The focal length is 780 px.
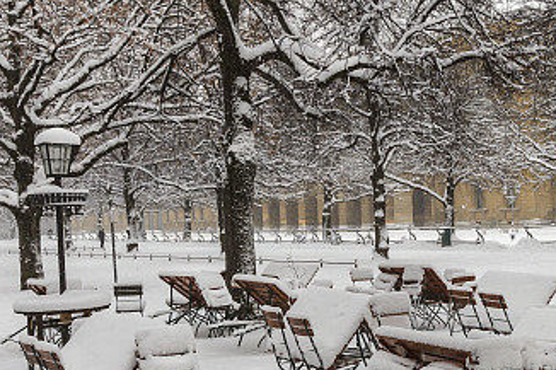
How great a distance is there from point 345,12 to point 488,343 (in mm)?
10481

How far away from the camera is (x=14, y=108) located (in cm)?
2042

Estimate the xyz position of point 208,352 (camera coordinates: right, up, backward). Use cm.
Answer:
(-97, -244, -1151)

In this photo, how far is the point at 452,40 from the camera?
1870cm

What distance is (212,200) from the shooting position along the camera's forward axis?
177 ft

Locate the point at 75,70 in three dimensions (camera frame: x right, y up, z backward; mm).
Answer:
(-4839, 2760, -20997)

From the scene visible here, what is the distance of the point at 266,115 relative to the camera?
25.3 m

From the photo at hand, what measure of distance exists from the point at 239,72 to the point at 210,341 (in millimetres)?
4616

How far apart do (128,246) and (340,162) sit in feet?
38.9

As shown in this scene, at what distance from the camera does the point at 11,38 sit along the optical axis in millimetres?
20401

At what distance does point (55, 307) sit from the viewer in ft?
32.7

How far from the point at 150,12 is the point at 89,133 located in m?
3.13

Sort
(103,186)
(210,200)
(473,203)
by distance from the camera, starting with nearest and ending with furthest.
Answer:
(103,186)
(210,200)
(473,203)

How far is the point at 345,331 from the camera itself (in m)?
7.24

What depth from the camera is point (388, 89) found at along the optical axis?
17609 millimetres

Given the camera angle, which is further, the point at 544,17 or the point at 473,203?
the point at 473,203

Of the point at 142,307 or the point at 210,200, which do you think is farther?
the point at 210,200

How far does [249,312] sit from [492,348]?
8544mm

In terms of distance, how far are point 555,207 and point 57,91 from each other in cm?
4663

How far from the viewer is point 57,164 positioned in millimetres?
12299

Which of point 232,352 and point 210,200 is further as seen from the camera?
point 210,200

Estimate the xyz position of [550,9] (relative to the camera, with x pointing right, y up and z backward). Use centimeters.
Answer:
(625, 408, -1749)

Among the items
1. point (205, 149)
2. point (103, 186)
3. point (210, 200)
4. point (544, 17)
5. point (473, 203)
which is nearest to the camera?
point (544, 17)
